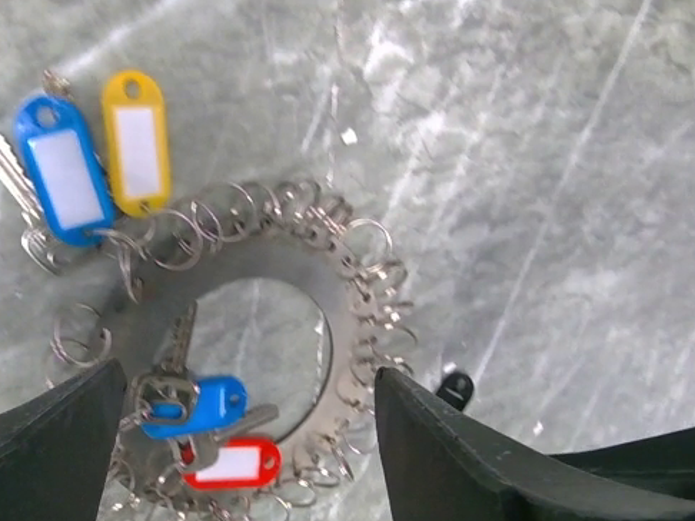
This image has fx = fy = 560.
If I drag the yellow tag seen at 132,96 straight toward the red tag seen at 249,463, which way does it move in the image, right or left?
right

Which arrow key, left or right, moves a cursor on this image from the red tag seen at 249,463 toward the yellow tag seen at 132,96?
left

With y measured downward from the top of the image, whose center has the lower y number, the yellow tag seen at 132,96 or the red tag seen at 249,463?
the yellow tag

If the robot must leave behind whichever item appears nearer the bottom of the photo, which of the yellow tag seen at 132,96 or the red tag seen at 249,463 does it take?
the yellow tag

